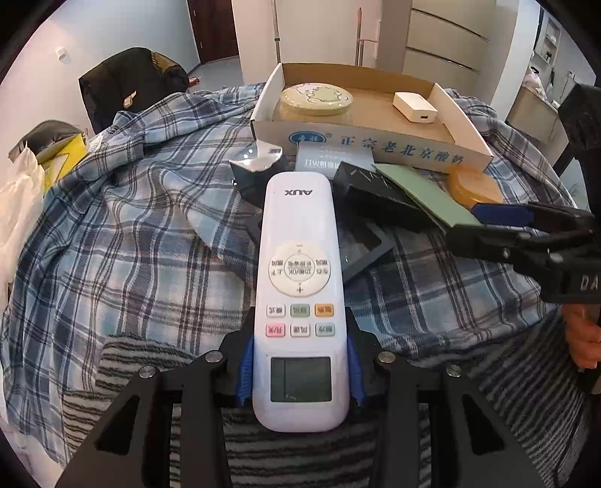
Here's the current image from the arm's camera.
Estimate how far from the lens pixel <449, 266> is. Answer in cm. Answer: 14.6
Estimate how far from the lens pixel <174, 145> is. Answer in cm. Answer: 22.9
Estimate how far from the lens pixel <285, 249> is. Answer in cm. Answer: 11.2
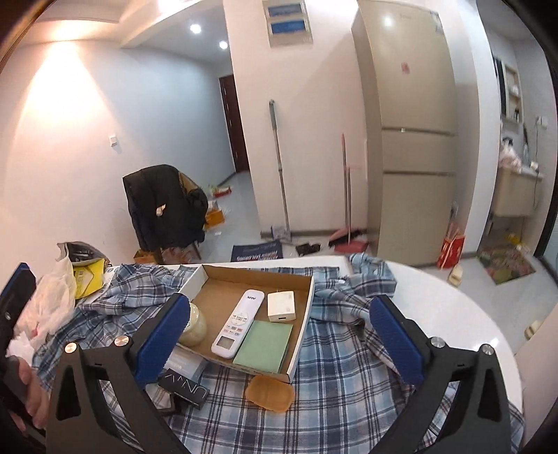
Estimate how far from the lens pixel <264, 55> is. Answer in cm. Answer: 119.2
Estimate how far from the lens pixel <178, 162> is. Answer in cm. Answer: 255.6
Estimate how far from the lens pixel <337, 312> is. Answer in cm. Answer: 32.1
